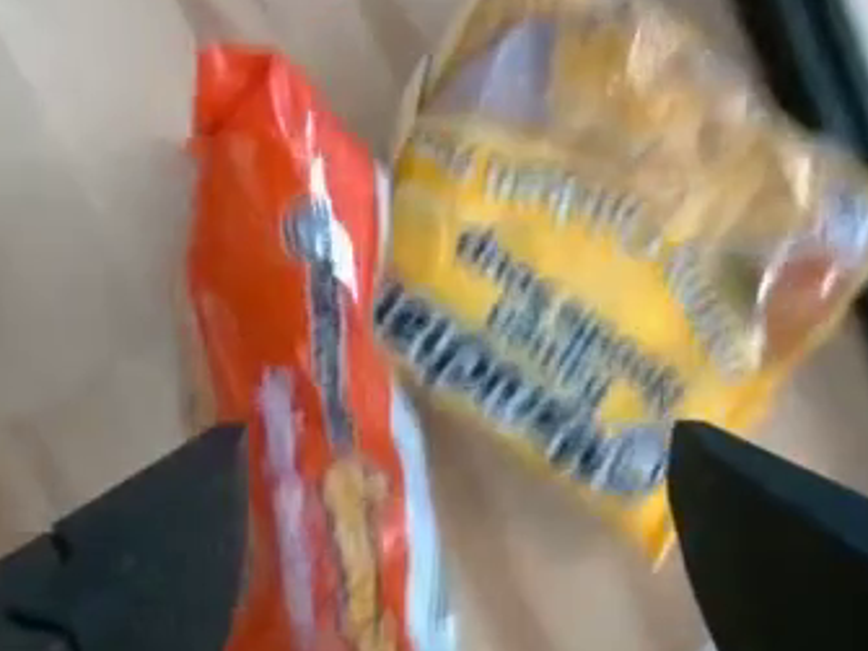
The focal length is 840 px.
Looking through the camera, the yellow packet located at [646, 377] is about 209 millimetres away.
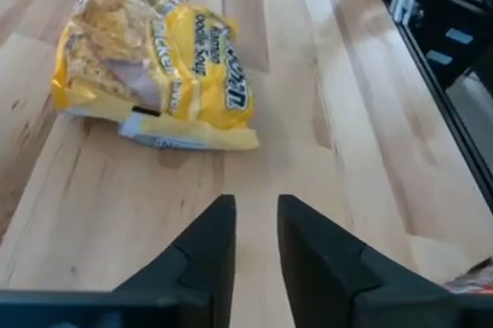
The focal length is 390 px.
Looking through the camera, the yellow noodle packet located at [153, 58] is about 203 millimetres away.
